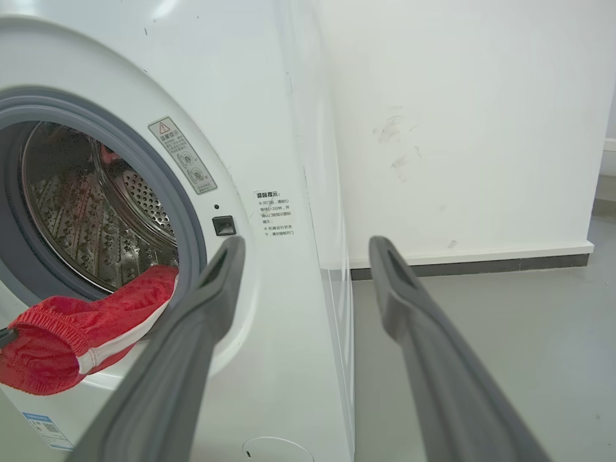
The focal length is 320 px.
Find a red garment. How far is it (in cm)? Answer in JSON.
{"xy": [79, 333], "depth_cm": 29.5}
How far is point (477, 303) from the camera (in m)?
0.85
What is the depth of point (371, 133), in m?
0.86
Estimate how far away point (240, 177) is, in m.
0.30
